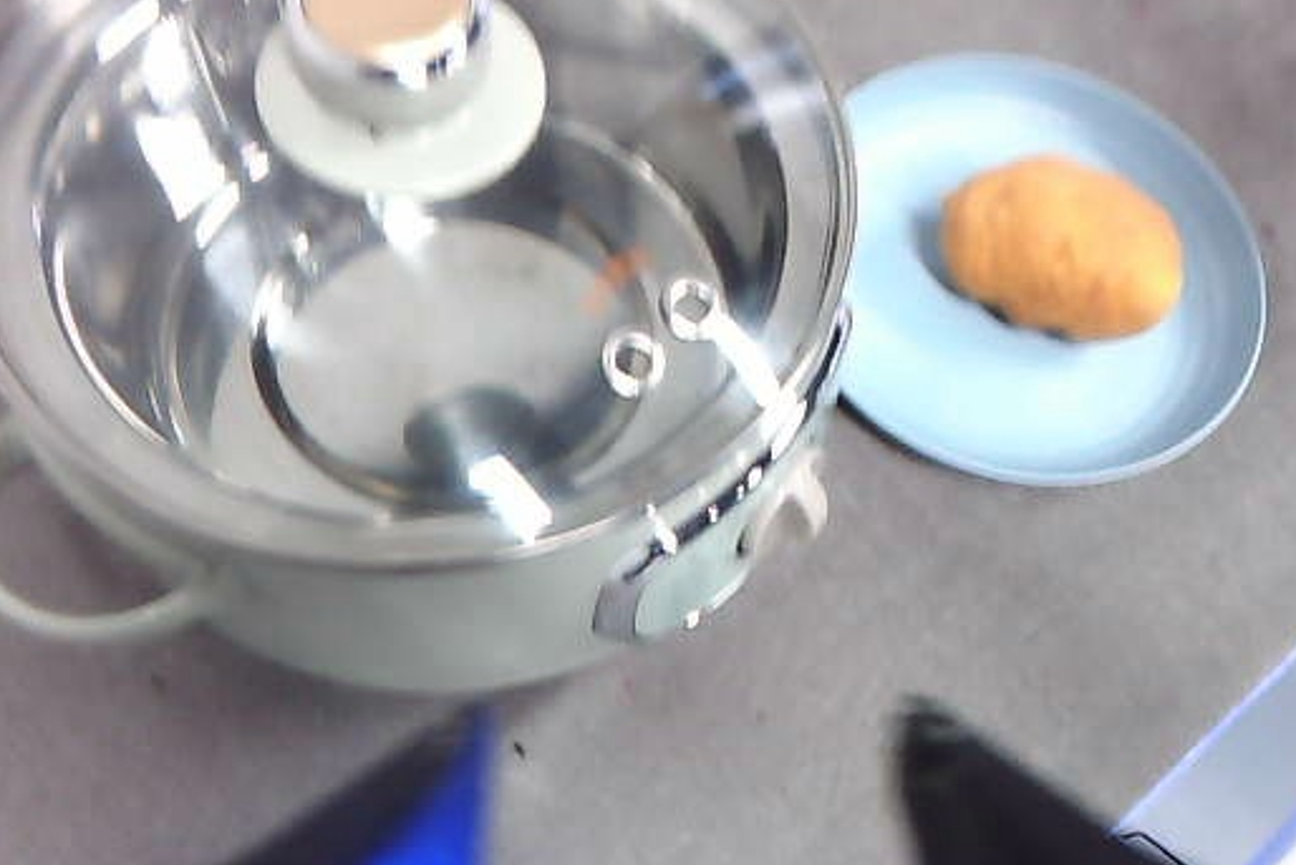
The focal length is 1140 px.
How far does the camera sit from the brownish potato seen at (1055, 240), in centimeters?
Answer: The depth is 43 centimeters.
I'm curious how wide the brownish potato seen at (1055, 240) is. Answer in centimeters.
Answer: I'd estimate 6 centimeters.
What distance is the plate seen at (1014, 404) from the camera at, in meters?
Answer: Maybe 0.45 meters.
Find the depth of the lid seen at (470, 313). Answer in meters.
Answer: That's 0.34 meters.
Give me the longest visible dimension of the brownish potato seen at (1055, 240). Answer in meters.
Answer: Probably 0.09 meters.
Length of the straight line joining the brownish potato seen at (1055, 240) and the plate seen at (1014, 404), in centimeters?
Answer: Somewhere around 6 centimeters.
